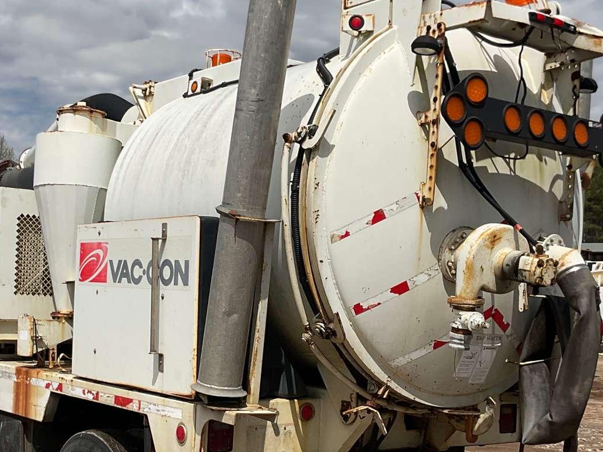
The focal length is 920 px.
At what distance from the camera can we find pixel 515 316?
4.60 m

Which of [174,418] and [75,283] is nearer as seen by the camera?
[174,418]

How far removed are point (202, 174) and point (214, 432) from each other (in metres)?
1.43

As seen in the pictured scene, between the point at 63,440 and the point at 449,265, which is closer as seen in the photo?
the point at 449,265

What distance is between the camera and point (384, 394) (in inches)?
173

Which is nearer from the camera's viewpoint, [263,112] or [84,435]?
[263,112]

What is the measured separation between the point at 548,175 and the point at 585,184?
46 cm

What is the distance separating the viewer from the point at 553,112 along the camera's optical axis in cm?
469

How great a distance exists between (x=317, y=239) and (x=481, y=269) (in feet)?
2.49

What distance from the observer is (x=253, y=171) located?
4.16 meters

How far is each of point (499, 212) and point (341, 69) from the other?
102 cm

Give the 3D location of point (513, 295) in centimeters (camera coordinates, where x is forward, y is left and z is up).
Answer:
(460, -105, -35)

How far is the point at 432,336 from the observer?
14.4 feet

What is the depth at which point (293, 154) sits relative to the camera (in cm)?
437

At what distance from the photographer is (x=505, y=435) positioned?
16.5 ft

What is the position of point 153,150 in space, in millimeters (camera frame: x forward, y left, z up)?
(5420, 874, 444)

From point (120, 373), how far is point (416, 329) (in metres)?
1.55

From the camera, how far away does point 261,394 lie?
14.5 feet

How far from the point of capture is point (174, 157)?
16.9 feet

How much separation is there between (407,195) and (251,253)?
781mm

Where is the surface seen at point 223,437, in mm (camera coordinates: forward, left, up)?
(4191, 362, -985)
